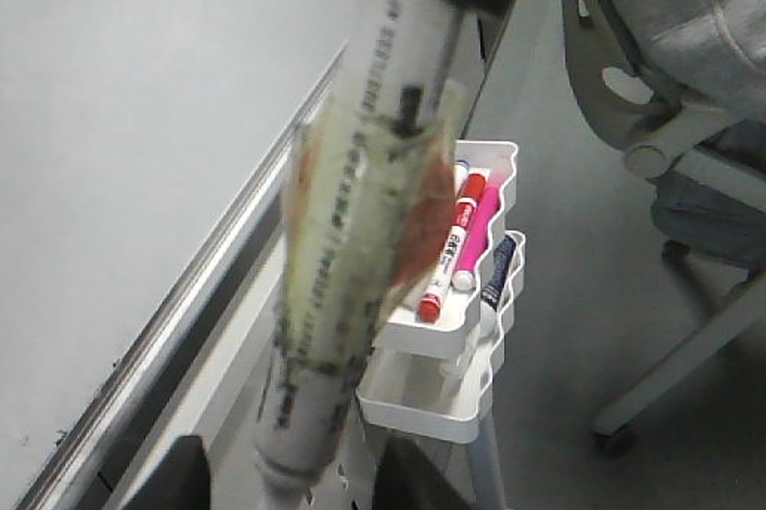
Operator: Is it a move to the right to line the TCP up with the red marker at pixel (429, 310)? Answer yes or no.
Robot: yes
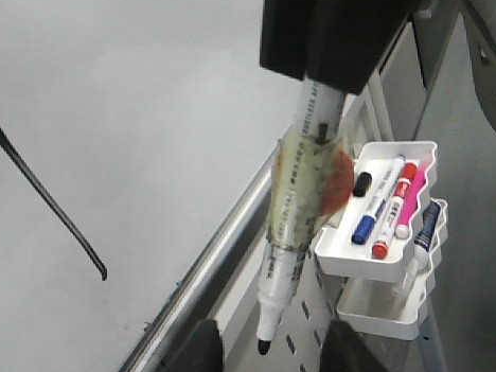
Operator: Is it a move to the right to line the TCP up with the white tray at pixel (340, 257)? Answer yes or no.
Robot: yes
